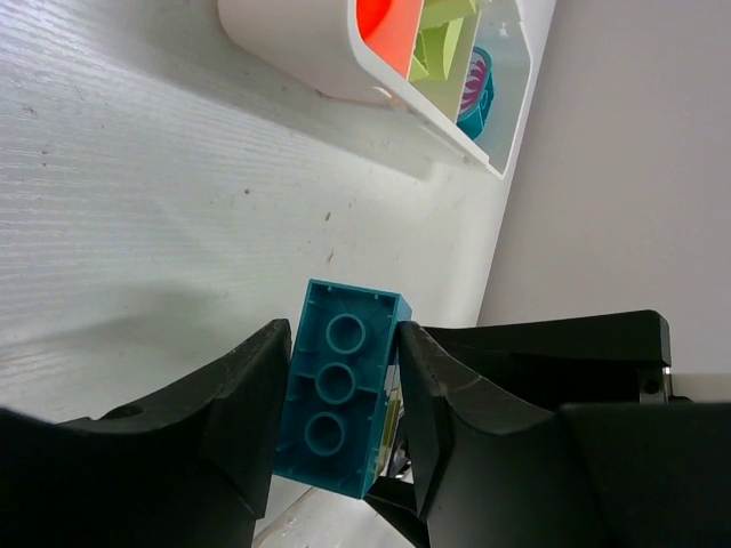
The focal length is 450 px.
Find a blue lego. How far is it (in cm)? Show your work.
Position in the image: (344, 376)
Endpoints: (321, 487), (361, 288)
Size in the image = √((361 − 321)² + (487 − 288)²) = 203 px
Physical size ≈ 6.2 cm
Depth = focal length × physical size / size in the image = 450 × 6.2 / 203 = 13.7 cm
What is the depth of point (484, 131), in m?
0.367
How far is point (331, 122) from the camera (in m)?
0.234
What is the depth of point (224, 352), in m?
0.206
